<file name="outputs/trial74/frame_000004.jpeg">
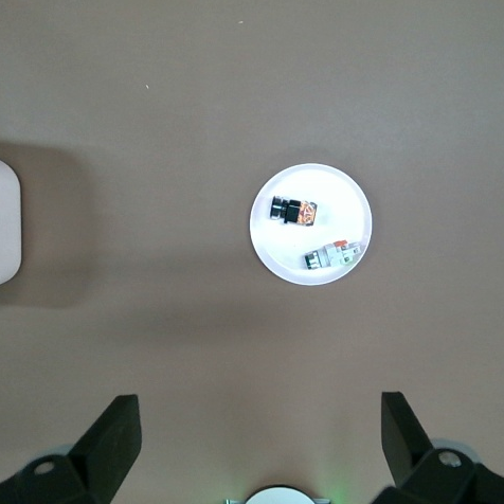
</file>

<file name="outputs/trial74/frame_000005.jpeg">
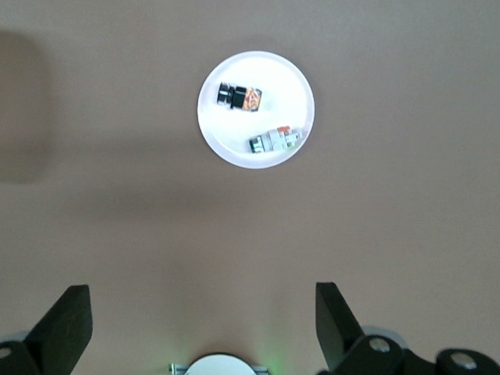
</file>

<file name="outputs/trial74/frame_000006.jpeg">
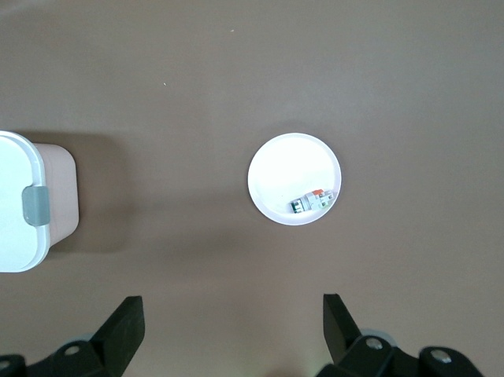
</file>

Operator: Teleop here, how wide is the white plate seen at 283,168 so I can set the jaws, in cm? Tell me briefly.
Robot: Looks like 18.9 centimetres.
